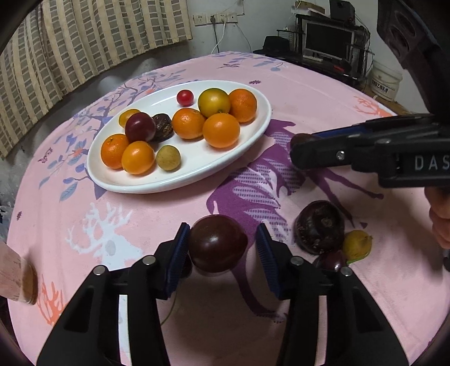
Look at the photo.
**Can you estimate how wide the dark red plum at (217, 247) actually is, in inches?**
around 1.6 inches

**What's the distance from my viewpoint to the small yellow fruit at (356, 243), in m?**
around 0.093 meters

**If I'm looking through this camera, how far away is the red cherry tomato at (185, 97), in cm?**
around 26.0 centimeters

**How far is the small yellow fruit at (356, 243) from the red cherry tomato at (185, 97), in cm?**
around 30.0 centimeters

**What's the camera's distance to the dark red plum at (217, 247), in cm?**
around 9.9 centimeters

